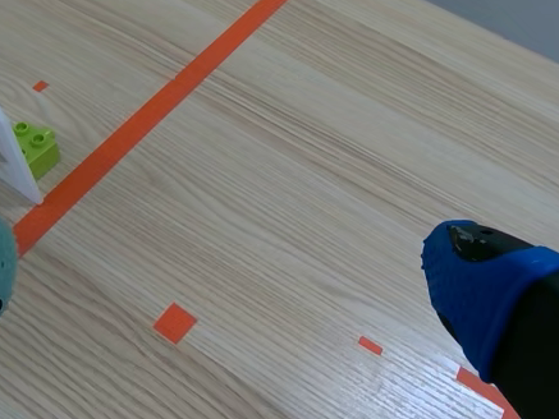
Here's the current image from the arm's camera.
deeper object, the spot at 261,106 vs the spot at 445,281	the spot at 261,106
